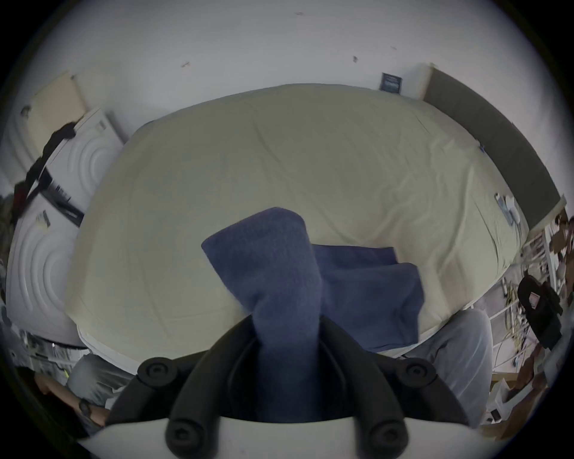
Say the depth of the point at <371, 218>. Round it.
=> approximately 0.30 meters
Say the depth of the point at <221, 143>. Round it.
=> approximately 0.46 meters
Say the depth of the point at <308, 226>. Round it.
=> approximately 0.30 meters
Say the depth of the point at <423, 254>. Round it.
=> approximately 0.26 meters
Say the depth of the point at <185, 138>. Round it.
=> approximately 0.52 meters
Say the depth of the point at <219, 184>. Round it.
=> approximately 0.37 meters
